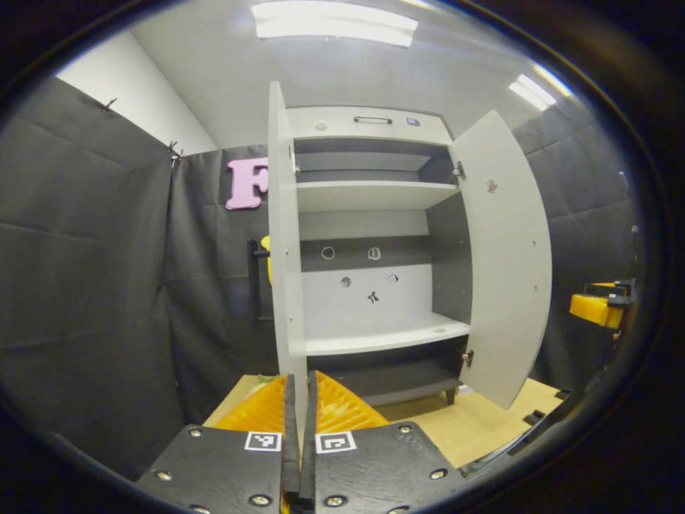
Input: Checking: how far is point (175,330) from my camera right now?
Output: The camera is 82.3 cm from point (175,330).
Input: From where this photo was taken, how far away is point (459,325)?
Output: Estimated at 63.9 cm.
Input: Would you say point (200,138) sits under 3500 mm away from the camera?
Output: Yes.
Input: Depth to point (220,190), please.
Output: 93.4 cm.
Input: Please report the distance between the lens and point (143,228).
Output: Around 68.3 cm.
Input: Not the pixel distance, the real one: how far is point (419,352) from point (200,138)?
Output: ~247.1 cm
